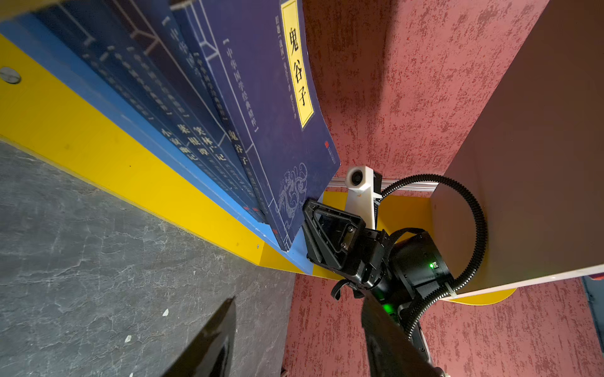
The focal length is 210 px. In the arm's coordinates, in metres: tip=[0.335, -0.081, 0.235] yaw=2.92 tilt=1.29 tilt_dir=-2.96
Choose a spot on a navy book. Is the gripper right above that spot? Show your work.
Navy book: at (248, 37)
Going straight down, the gripper lands at: (10, 253)
Error right in the image ≈ 0.021 m
Error up in the image ≈ 0.125 m
Image right, in the arm's axes = (cos(yaw), sin(yaw)) = (cos(2.92), sin(2.92)) = (-0.976, 0.220)
Image up, in the arm's axes = (-sin(yaw), cos(yaw)) = (-0.220, -0.976)
Move = error right × image right + error up × image up = 0.021 × (-0.976, 0.220) + 0.125 × (-0.220, -0.976) = (-0.048, -0.117) m
Target = tip + move = (0.335, -0.081) + (-0.048, -0.117) = (0.287, -0.198) m
Distance to move = √((-0.048)² + (-0.117)²) = 0.126 m
Lined up (within 0.02 m)? 0.126 ≥ 0.02, so no
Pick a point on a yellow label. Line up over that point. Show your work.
Yellow label: at (305, 115)
Going straight down, the gripper lands at: (10, 253)
Error right in the image ≈ 0.111 m
Error up in the image ≈ 0.105 m
Image right, in the arm's axes = (cos(yaw), sin(yaw)) = (cos(2.92), sin(2.92)) = (-0.976, 0.220)
Image up, in the arm's axes = (-sin(yaw), cos(yaw)) = (-0.220, -0.976)
Move = error right × image right + error up × image up = 0.111 × (-0.976, 0.220) + 0.105 × (-0.220, -0.976) = (-0.131, -0.078) m
Target = tip + move = (0.335, -0.081) + (-0.131, -0.078) = (0.204, -0.159) m
Distance to move = √((-0.131)² + (-0.078)²) = 0.152 m
Lined up already (within 0.02 m)? 0.152 ≥ 0.02, so no
